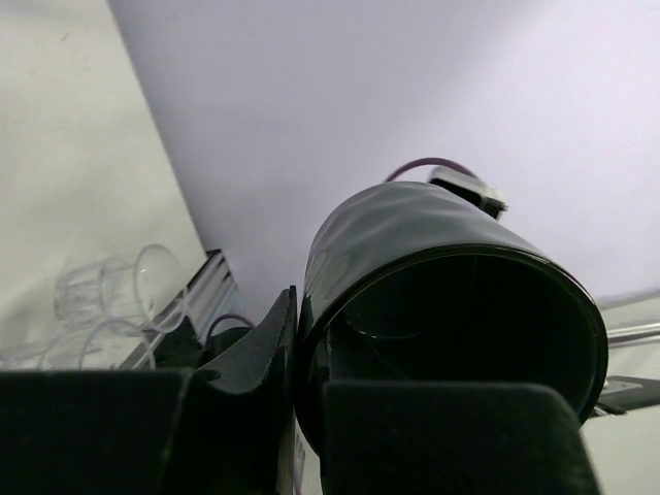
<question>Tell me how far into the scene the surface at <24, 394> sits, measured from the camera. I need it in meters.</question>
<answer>About 0.033 m</answer>
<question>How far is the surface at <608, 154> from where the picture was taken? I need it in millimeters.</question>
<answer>About 632 mm</answer>
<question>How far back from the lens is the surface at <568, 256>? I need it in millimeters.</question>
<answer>About 707 mm</answer>
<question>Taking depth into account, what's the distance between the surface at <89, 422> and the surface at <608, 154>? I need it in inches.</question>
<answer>About 30.6 in</answer>
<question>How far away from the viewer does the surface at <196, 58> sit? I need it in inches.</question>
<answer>About 23.7 in</answer>
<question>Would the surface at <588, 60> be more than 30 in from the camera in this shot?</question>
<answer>No</answer>
